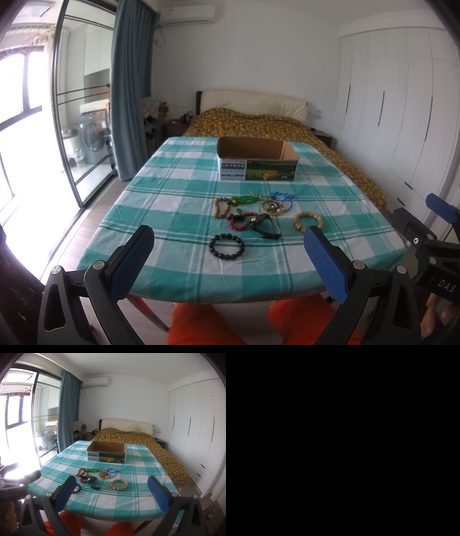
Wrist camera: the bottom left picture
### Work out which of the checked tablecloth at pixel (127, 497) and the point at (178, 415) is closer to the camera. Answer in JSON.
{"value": "checked tablecloth at pixel (127, 497)"}

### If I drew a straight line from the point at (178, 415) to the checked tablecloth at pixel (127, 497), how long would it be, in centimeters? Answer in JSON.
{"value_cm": 276.7}

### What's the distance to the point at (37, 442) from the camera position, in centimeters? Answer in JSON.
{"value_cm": 224.0}

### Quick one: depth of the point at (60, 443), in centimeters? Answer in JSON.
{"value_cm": 188.1}

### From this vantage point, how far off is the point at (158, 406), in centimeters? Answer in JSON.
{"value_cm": 236.4}

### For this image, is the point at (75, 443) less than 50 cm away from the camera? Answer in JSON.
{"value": false}

